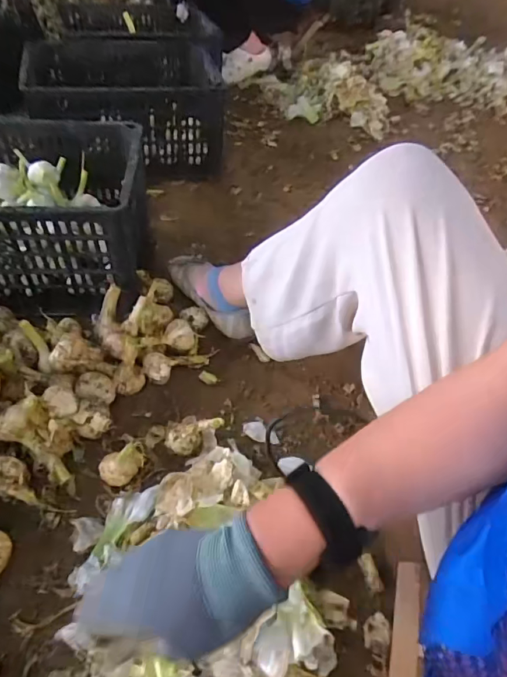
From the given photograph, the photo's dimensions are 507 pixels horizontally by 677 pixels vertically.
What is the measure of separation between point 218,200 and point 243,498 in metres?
0.784

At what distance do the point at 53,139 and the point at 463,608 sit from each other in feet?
3.122

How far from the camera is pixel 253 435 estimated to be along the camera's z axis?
711mm

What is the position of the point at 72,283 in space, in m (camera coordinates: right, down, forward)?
(-0.316, -0.096, 0.798)

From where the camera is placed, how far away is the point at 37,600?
1.731 ft

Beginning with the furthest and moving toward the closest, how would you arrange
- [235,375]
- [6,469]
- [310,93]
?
1. [310,93]
2. [235,375]
3. [6,469]

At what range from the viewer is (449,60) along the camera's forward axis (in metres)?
1.767

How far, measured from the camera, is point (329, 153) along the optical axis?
1330 millimetres

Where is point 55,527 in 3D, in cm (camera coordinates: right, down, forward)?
(-25.1, 23.9, 58.0)

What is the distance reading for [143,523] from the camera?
23.14 inches

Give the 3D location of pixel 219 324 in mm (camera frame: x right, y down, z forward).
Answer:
(-59, -24, 793)

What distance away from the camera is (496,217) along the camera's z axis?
3.927ft

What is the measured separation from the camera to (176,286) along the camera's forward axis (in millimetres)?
890

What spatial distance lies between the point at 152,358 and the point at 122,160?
1.503ft

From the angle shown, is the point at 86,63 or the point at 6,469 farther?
the point at 86,63

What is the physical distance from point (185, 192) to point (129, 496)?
0.779 meters

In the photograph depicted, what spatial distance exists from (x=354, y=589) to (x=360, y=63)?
1.772 metres

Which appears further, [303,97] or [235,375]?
[303,97]

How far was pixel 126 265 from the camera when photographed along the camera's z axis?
0.764 meters

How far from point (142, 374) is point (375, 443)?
0.488 m

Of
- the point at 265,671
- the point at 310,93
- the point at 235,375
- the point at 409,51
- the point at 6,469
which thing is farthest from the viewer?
the point at 409,51

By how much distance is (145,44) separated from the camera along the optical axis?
1.180 metres

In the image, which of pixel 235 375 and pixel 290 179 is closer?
pixel 235 375
